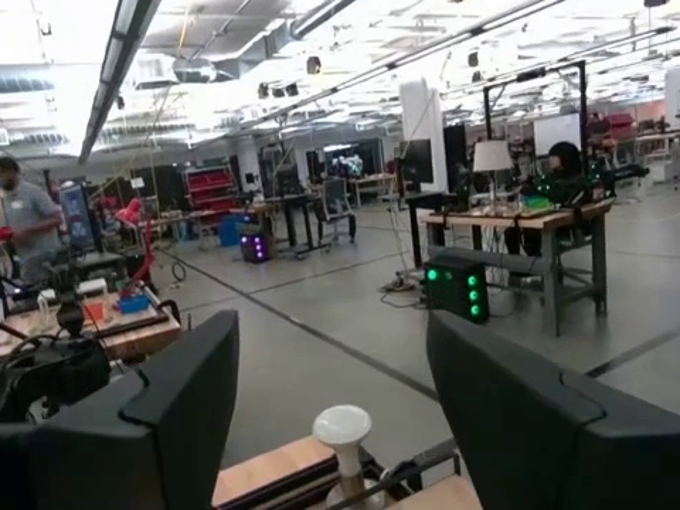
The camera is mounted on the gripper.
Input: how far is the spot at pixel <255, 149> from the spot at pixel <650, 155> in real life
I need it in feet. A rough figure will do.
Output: About 15 ft
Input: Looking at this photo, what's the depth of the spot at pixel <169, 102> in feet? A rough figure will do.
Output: About 17 ft
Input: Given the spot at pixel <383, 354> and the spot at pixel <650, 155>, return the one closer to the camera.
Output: The spot at pixel <383, 354>
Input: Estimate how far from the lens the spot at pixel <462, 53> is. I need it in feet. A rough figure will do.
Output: About 16 ft
